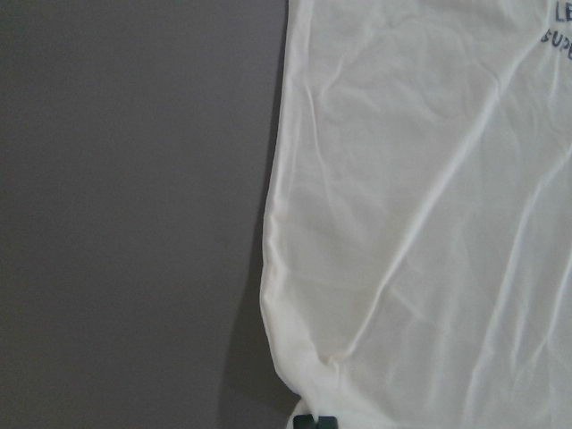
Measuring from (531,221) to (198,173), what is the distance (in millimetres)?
180

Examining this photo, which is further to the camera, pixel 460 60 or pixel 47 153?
pixel 460 60

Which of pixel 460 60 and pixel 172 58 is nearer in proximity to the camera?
pixel 172 58

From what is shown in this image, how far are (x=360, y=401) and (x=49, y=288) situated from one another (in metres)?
0.147

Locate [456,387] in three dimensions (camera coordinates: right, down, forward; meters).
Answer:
(0.087, 0.088, 0.214)

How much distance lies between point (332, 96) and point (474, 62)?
0.083m

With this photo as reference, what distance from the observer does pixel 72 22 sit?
18.1 cm

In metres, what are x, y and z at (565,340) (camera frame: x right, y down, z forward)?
(0.155, 0.069, 0.230)

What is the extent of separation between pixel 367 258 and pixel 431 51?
11.3 cm

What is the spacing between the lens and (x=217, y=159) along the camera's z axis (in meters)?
0.193

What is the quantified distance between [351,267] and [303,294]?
27mm

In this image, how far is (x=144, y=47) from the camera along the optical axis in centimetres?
18.8

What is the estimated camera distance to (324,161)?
0.668 ft

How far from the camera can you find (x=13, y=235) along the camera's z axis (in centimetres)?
17.2

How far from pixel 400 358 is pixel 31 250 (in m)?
0.176

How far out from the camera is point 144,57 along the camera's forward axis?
0.188 meters

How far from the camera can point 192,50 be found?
193mm

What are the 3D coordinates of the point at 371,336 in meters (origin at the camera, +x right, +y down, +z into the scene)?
(0.042, 0.059, 0.204)

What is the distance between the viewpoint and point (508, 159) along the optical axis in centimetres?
22.6

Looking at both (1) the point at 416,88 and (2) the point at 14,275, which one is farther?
(1) the point at 416,88

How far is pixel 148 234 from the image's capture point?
18.4 cm
